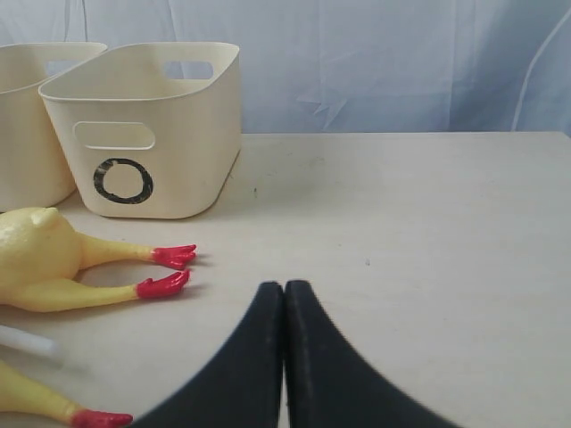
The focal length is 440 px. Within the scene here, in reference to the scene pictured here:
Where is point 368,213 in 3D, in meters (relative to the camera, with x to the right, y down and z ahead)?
(0.095, 0.020, 0.493)

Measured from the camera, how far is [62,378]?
0.32 meters

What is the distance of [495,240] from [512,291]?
0.07 m

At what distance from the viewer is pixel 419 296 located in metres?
0.38

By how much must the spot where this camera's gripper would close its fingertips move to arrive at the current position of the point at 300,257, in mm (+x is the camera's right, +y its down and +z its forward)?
(17, 29, 311)

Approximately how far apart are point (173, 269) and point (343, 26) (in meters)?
0.49

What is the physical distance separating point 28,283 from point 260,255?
0.20m

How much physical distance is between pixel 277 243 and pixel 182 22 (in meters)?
0.48

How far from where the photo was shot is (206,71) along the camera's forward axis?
758 mm

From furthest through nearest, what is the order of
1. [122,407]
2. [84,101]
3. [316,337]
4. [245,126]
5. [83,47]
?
[245,126]
[83,47]
[84,101]
[122,407]
[316,337]

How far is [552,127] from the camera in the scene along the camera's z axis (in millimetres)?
759

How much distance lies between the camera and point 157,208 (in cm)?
48.1

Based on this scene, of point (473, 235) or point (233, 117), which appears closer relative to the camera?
point (473, 235)

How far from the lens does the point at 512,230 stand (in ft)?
1.50

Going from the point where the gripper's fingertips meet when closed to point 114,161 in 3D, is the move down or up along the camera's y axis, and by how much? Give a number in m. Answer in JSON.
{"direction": "up", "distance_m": 0.066}

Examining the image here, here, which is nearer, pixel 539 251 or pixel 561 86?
pixel 539 251

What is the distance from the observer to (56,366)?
33.0 centimetres

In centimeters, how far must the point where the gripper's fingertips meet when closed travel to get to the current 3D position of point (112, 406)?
24.3

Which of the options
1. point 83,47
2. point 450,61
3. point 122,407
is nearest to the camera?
point 122,407

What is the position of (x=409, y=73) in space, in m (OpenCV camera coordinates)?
(0.209, -0.202, 0.734)

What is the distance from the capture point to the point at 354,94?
0.76 m

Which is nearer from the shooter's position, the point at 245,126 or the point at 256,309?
the point at 256,309

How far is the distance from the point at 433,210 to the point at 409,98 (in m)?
0.32

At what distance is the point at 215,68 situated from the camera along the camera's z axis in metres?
0.62

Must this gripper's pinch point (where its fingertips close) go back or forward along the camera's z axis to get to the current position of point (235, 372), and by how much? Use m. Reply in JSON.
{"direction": "back", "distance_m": 0.046}

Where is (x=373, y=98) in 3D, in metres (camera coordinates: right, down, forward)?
(0.155, -0.167, 0.761)

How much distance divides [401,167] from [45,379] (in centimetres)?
45.6
